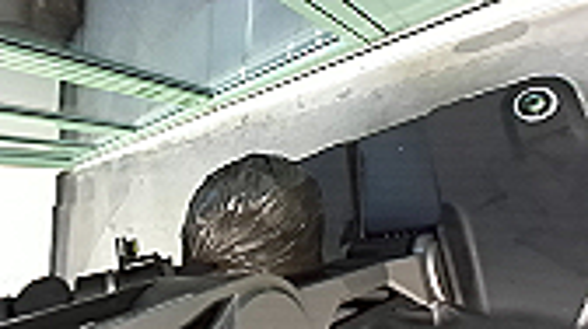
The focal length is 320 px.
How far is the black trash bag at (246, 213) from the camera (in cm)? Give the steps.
True size ≈ 21.7 cm
Edges: (191, 210), (324, 218)
Size in pixels = √((324 - 191)² + (218 - 210)²) = 133 px
Depth = focal length · true size / size in pixels = 320 · 21.7 / 133 = 52.2 cm
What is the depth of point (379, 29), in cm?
95.9
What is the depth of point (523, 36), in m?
0.746
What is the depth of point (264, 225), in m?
0.479
